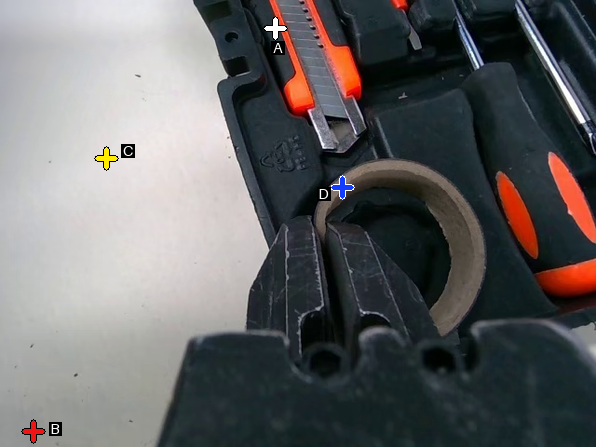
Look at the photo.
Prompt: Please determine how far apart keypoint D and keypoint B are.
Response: 136 mm

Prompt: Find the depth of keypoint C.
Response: 157 mm

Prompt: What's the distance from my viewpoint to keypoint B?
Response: 127 mm

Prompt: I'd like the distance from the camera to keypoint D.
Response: 119 mm

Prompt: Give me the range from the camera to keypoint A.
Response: 146 mm

